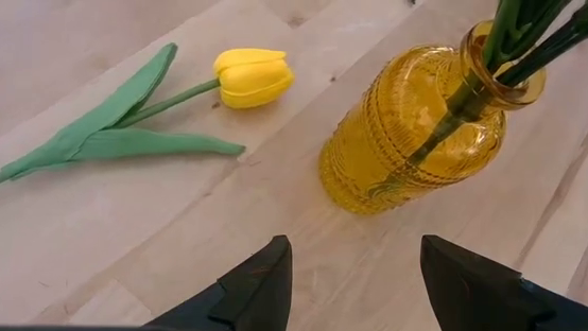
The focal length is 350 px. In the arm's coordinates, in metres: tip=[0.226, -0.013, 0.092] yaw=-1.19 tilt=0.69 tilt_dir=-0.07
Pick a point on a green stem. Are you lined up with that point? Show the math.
Green stem: pixel (161, 106)
Where the gripper would land if lowered vertically: (282, 270)
Offset right in the image ≈ -0.073 m
Offset up in the image ≈ 0.089 m
Image right, in the arm's axes = (cos(yaw), sin(yaw)) = (cos(-1.19), sin(-1.19)) = (0.372, -0.928)
Image up, in the arm's axes = (-sin(yaw), cos(yaw)) = (0.928, 0.372)
Move = offset right × image right + offset up × image up = -0.073 × (0.372, -0.928) + 0.089 × (0.928, 0.372) = (0.055, 0.101) m
Target = tip + move = (0.226, -0.013) + (0.055, 0.101) = (0.281, 0.088) m
Distance to move = √(0.055² + 0.101²) = 0.115 m
Lined up (within 0.02 m)? 0.115 ≥ 0.02, so no
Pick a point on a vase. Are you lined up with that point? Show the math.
Vase: pixel (416, 139)
Where the gripper would land if lowered vertically: (282, 270)
Offset right in the image ≈ 0.033 m
Offset up in the image ≈ 0.048 m
Image right, in the arm's axes = (cos(yaw), sin(yaw)) = (cos(-1.19), sin(-1.19)) = (0.372, -0.928)
Image up, in the arm's axes = (-sin(yaw), cos(yaw)) = (0.928, 0.372)
Move = offset right × image right + offset up × image up = 0.033 × (0.372, -0.928) + 0.048 × (0.928, 0.372) = (0.057, -0.013) m
Target = tip + move = (0.226, -0.013) + (0.057, -0.013) = (0.283, -0.026) m
Distance to move = √(0.057² + (-0.013)²) = 0.058 m
Lined up (within 0.02 m)? 0.058 ≥ 0.02, so no
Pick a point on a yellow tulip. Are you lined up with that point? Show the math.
Yellow tulip: pixel (253, 72)
Where the gripper would land if lowered vertically: (282, 270)
Offset right in the image ≈ -0.027 m
Offset up in the image ≈ 0.108 m
Image right, in the arm's axes = (cos(yaw), sin(yaw)) = (cos(-1.19), sin(-1.19)) = (0.372, -0.928)
Image up, in the arm's axes = (-sin(yaw), cos(yaw)) = (0.928, 0.372)
Move = offset right × image right + offset up × image up = -0.027 × (0.372, -0.928) + 0.108 × (0.928, 0.372) = (0.090, 0.065) m
Target = tip + move = (0.226, -0.013) + (0.090, 0.065) = (0.316, 0.052) m
Distance to move = √(0.090² + 0.065²) = 0.111 m
Lined up (within 0.02 m)? 0.111 ≥ 0.02, so no
